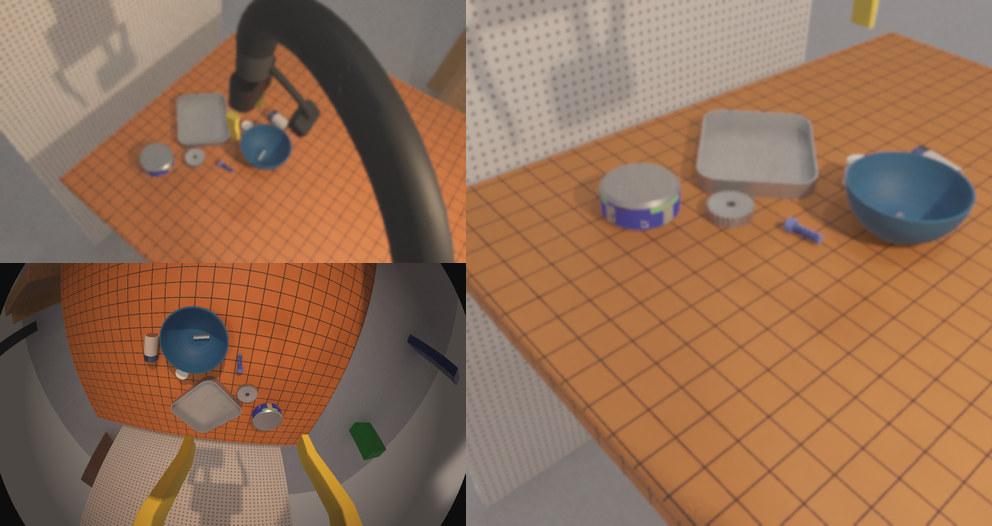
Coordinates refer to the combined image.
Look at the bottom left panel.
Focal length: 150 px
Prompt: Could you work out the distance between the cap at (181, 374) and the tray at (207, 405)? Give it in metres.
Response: 0.126 metres

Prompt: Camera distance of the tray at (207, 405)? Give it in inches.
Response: 16.4 inches

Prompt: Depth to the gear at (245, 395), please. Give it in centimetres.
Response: 38.1 centimetres

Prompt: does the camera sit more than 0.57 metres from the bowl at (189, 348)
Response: no

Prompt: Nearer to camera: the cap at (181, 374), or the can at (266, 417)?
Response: the cap

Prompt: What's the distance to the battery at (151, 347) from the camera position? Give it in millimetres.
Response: 284 millimetres

